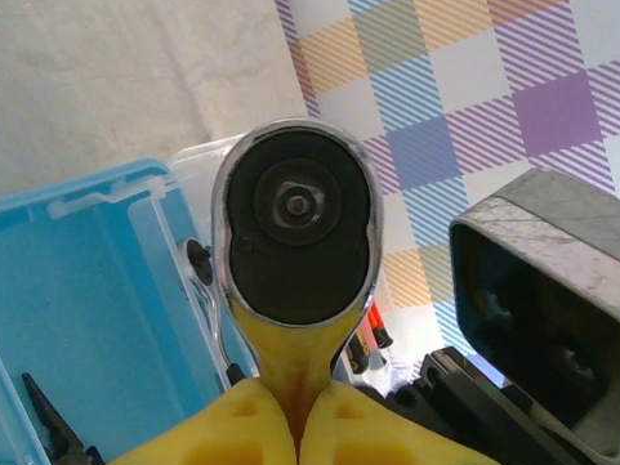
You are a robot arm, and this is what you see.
Of point [560, 54] and point [307, 99], the one in front from the camera's view is point [560, 54].
The estimated distance from point [141, 231] to point [307, 99] is twenty-two inches.
Point [119, 231] is at a depth of fourteen inches.
